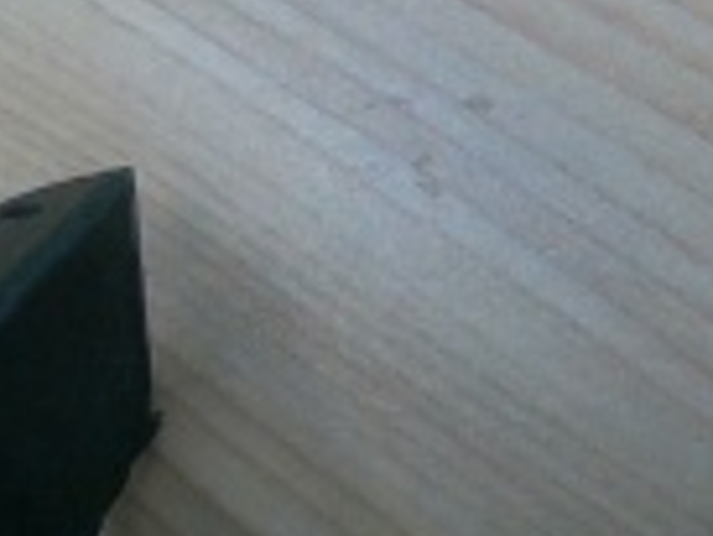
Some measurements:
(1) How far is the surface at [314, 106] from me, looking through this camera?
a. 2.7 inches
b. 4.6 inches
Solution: b
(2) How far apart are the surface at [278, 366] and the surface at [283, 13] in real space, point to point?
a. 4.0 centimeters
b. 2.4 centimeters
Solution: a
